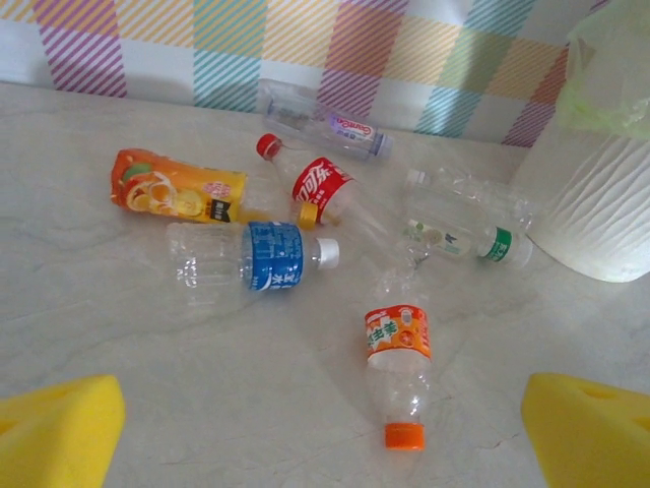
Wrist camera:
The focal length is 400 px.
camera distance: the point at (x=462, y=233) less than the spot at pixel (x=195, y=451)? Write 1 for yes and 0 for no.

0

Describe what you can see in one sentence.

Several plastic drink bottles lie scattered on a pale, marble-look surface, with a colourful plaid pattern behind them, a whitish bin-like container on the right and yellow gripper fingers at the bottom corners.

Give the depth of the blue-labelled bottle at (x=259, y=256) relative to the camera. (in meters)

0.349m

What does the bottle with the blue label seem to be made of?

Clear plastic

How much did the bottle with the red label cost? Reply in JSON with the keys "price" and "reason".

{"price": null, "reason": "The photo doesn't show what the bottle cost, so I can't tell."}

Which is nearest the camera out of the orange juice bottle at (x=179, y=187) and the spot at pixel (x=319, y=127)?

The orange juice bottle at (x=179, y=187)

